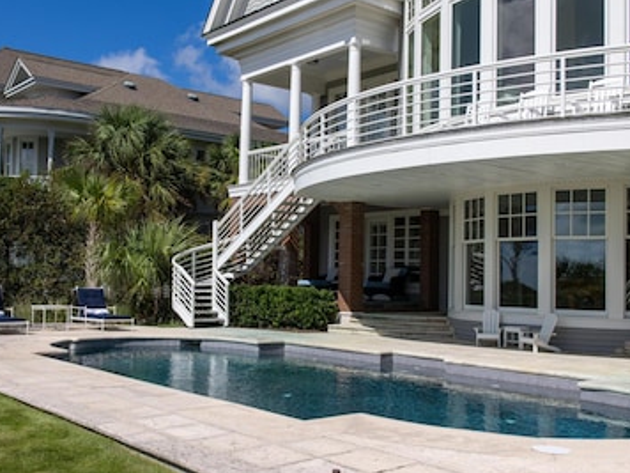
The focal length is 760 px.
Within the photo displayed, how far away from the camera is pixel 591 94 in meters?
13.7

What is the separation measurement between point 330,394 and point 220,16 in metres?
17.4

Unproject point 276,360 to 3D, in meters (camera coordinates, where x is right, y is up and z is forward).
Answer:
(-0.79, -2.55, 15.72)

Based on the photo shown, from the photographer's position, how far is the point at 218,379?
13012 millimetres

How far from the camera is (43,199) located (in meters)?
21.5

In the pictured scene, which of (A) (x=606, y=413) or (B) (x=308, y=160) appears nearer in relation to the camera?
(A) (x=606, y=413)

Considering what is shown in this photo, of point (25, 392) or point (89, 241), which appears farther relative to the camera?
point (89, 241)

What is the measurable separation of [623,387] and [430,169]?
546 centimetres

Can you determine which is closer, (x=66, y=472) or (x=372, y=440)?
(x=66, y=472)

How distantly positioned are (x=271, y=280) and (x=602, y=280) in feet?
33.1

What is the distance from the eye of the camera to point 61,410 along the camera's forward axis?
8.10 metres

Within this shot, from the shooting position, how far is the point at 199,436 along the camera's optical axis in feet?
22.8

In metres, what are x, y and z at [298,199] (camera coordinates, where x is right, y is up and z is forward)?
(-0.47, 1.00, 20.53)

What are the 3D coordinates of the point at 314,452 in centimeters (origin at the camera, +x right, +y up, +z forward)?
(-1, -182, 643)

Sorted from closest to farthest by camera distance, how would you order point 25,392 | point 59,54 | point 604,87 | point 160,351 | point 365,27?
point 25,392 < point 604,87 < point 160,351 < point 365,27 < point 59,54

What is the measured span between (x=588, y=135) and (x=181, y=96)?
30.1 metres

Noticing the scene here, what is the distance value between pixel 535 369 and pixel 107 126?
1850cm

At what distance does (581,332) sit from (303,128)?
7.90 meters

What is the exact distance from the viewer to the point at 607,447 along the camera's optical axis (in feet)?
23.5

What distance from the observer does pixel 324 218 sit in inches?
957

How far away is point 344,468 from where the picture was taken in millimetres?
5905

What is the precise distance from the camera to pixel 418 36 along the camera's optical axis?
61.9ft

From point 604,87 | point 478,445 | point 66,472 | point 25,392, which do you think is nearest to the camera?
point 66,472
